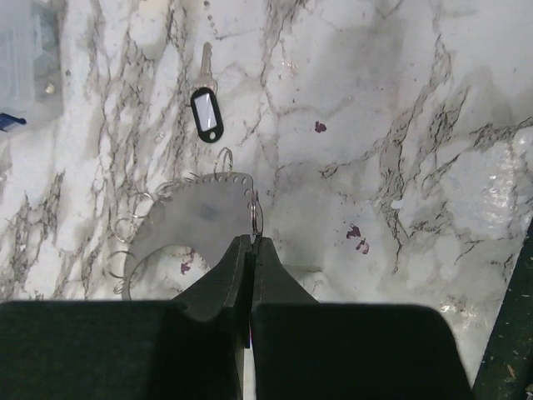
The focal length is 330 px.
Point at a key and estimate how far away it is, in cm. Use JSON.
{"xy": [204, 104], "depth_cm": 26.8}
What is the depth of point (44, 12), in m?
0.336
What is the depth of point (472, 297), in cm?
19.4
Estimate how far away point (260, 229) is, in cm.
24.4
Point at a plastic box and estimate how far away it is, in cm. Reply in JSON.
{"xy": [30, 70], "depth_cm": 30.0}
